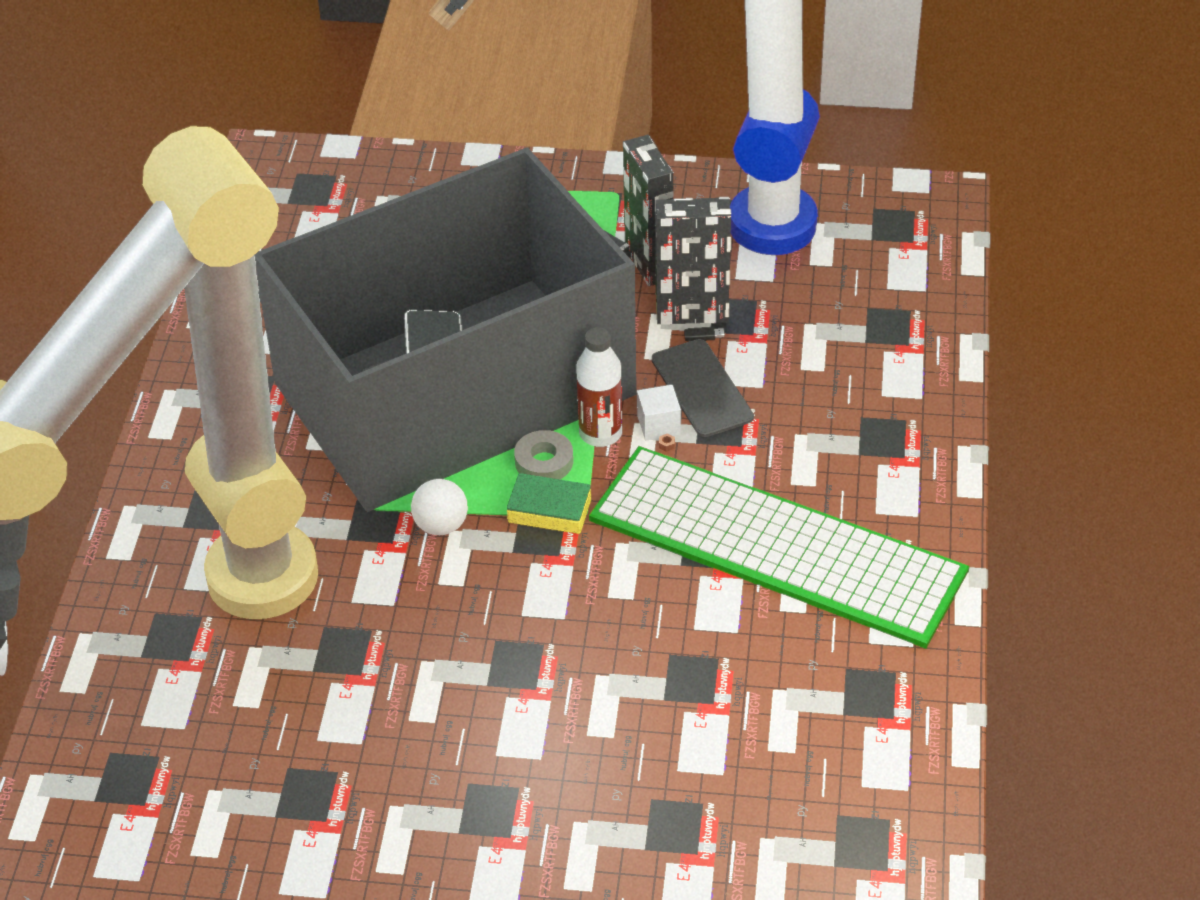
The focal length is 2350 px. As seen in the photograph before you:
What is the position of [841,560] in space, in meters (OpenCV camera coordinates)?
(0.282, 0.129, 2.746)

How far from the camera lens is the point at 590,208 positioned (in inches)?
126.51

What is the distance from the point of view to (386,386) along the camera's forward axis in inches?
106.75

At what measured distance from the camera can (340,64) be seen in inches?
195.40

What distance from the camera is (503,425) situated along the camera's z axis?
2865 millimetres

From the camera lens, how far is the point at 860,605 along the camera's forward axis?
2698 millimetres

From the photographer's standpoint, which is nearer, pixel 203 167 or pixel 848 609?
pixel 203 167

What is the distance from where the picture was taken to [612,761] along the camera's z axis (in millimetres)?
2574

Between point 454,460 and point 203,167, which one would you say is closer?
point 203,167

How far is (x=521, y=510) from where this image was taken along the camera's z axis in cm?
279.4

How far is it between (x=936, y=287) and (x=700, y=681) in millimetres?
728

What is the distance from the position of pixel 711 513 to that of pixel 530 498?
0.22m

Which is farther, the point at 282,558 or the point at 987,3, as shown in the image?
the point at 987,3

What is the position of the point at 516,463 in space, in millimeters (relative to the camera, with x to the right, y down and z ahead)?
(-102, 16, 2867)

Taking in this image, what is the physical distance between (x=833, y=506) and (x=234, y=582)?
71.7 centimetres

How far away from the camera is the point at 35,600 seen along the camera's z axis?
3.96m

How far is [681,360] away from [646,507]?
0.27m
